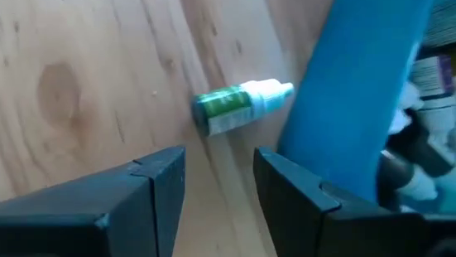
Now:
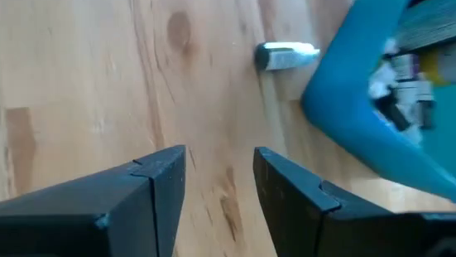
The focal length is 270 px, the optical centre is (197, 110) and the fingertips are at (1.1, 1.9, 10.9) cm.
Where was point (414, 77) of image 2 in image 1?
[448, 91]
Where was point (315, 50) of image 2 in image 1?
[285, 84]
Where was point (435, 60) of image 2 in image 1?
out of view
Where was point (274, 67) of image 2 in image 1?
[223, 129]
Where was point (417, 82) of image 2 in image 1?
[454, 98]
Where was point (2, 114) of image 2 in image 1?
out of view
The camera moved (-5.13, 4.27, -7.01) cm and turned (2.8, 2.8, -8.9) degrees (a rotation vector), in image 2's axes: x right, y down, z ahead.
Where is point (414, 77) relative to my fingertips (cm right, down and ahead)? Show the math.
In image 1: (448, 91)
Lens distortion: small
With the camera's turn undone = (448, 91) rotated by (-2.8, -2.8, 8.9) degrees = (424, 141)
Disparity in y = 141 - 77 = 64 px
Pixels from centre = 141 - 110 = 31 px
Depth = (focal length × move down - pixels from centre × move ahead) / disparity = (270 × 4.27 - 31 × (-7.01)) / 64 = (1152.9 - (-217.31)) / 64 = 1370.21 / 64 = 21.4 cm
Right of the camera ≈ 17.4 cm
Down from the camera ≈ -2.6 cm
Offset = (right, down, depth) - fingertips = (17.4, -2.6, 21.4) - (1.1, 1.9, 10.9) = (16.3, -4.5, 10.5) cm
Would the fingertips close on that exact spot? no
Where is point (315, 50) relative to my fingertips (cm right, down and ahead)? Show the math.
In image 1: (285, 84)
Lens distortion: small
With the camera's turn undone = (285, 84) rotated by (-2.8, -2.8, 8.9) degrees = (272, 110)
Disparity in y = 110 - 50 = 60 px
Pixels from centre = 110 - 110 = 0 px
Depth = (focal length × move down - pixels from centre × move ahead) / disparity = (270 × 4.27 - 0 × (-7.01)) / 60 = (1152.9 - 0) / 60 = 1152.9 / 60 = 19.2 cm
Right of the camera = (x - centre x) × depth / focal length = (315 - 197) × 19.2 / 270 = 8.4 cm
Down from the camera = (y - centre y) × depth / focal length = (50 - 110) × 19.2 / 270 = -4.3 cm
Offset = (right, down, depth) - fingertips = (8.4, -4.3, 19.2) - (1.1, 1.9, 10.9) = (7.3, -6.2, 8.3) cm
Would the fingertips close on that exact spot? no
